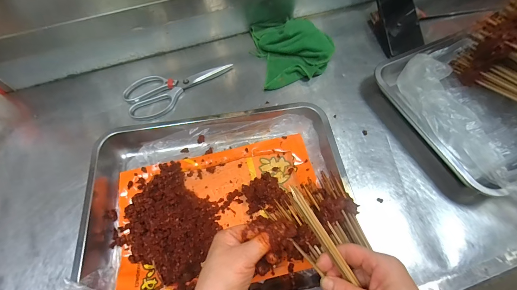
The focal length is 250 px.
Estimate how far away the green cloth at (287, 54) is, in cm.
54.1
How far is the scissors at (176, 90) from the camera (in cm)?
50.5
